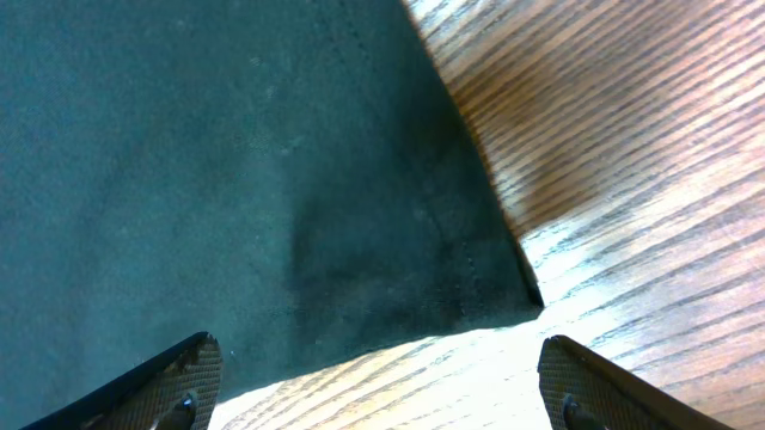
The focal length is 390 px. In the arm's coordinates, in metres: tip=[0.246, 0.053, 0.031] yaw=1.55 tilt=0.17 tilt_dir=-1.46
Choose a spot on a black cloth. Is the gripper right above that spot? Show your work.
Black cloth: pixel (248, 201)
Spot straight below the gripper: (400, 260)
Error right in the image ~ -0.053 m
Error up in the image ~ 0.018 m
Image right, in the arm's axes = (cos(yaw), sin(yaw)) = (cos(1.55), sin(1.55)) = (0.021, 1.000)
Image up, in the arm's axes = (-sin(yaw), cos(yaw)) = (-1.000, 0.021)
Move = error right * image right + error up * image up = -0.053 * (0.021, 1.000) + 0.018 * (-1.000, 0.021) = (-0.019, -0.053) m
Target = tip + move = (0.246, 0.053) + (-0.019, -0.053) = (0.227, 0.000) m
Distance to move = sqrt((-0.019)**2 + (-0.053)**2) = 0.056 m
Lined up (within 0.02 m)? 0.056 >= 0.02, so no
